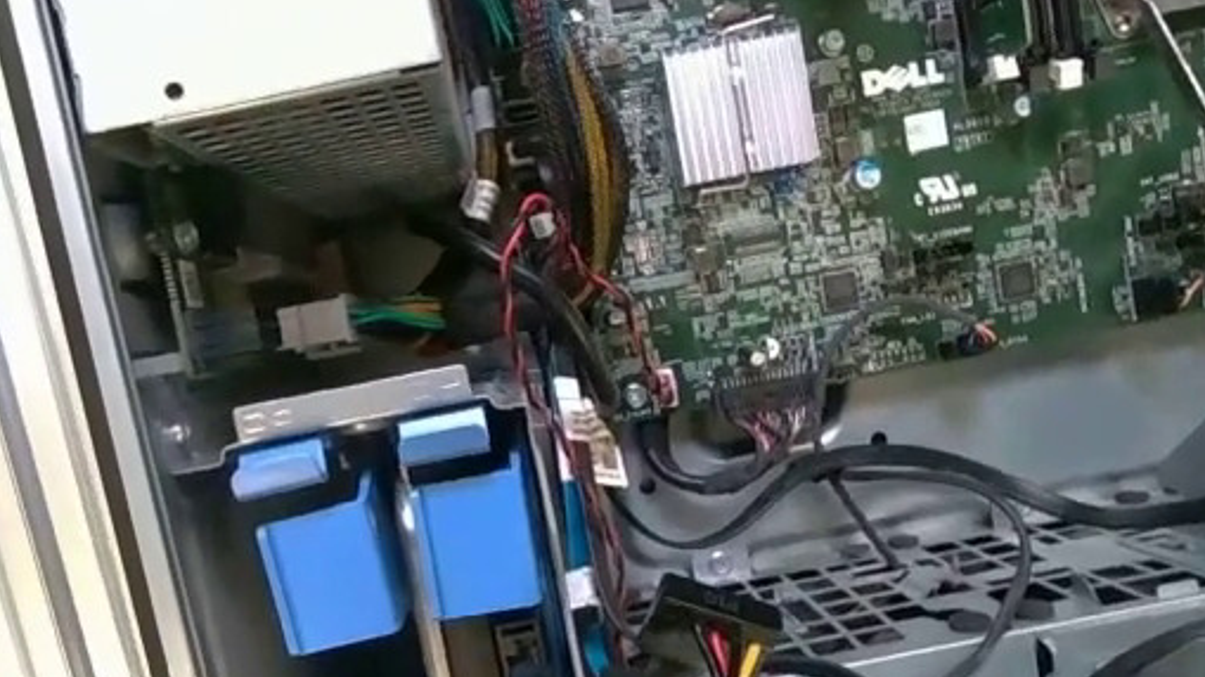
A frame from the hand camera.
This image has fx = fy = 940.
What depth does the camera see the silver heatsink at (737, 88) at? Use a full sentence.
In camera coordinates, the silver heatsink at (737, 88) has a depth of 0.293 m.
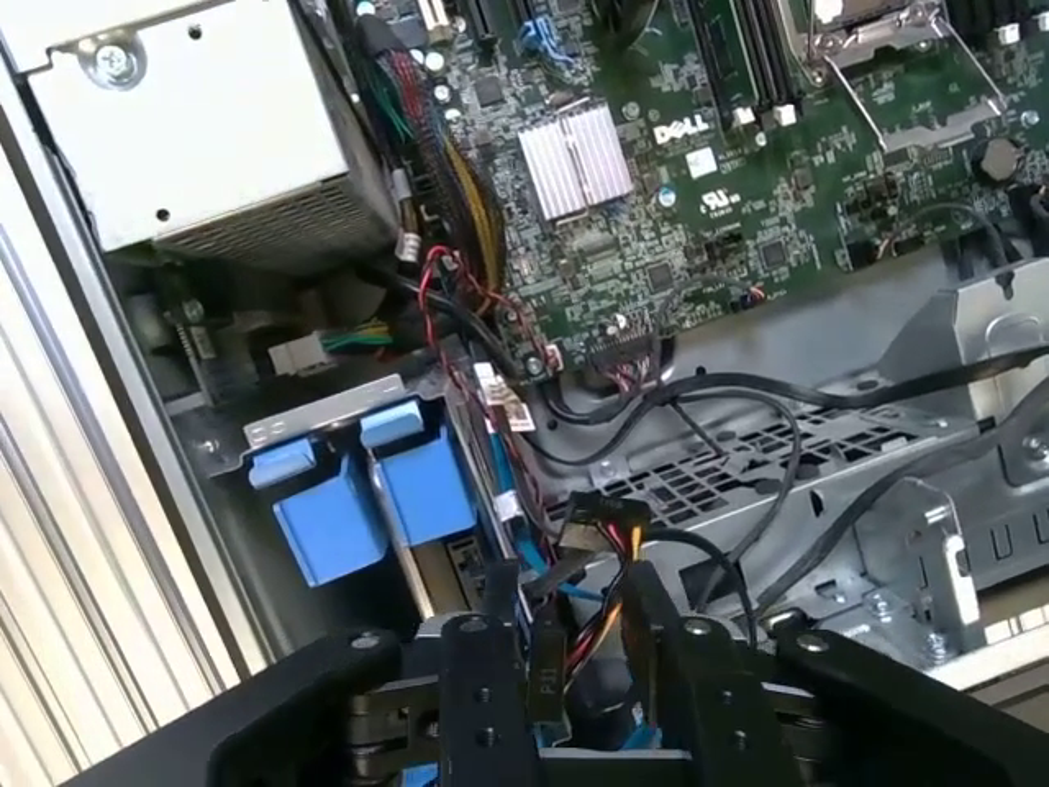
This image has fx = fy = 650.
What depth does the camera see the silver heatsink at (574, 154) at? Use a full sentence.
In camera coordinates, the silver heatsink at (574, 154) has a depth of 0.298 m.
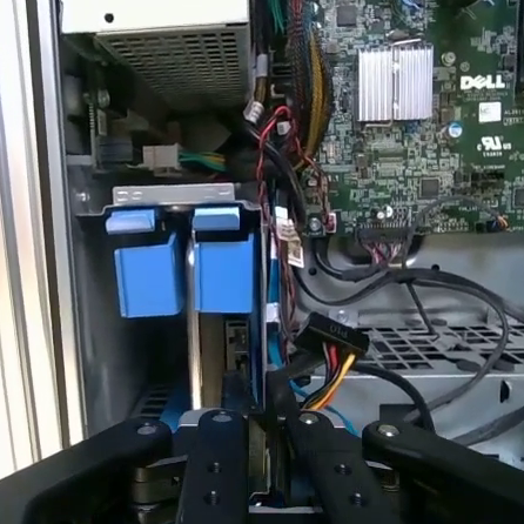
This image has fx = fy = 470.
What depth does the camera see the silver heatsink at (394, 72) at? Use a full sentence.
In camera coordinates, the silver heatsink at (394, 72) has a depth of 0.279 m.
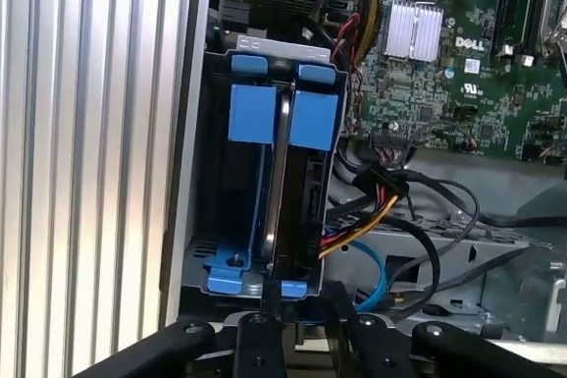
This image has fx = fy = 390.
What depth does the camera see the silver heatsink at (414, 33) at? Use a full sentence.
In camera coordinates, the silver heatsink at (414, 33) has a depth of 0.318 m.
